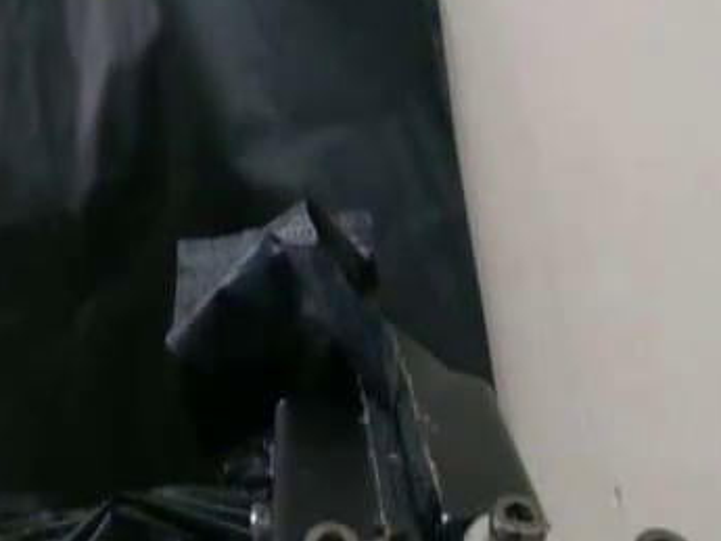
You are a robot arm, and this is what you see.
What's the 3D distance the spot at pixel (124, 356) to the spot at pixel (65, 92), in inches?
approximately 4.3 in
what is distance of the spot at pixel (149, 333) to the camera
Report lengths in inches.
approximately 13.6 in
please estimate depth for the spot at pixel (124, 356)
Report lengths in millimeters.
approximately 350 mm
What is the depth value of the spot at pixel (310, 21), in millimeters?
approximately 338 mm
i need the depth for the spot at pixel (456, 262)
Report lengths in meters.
approximately 0.332 m
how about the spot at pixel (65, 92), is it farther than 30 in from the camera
no
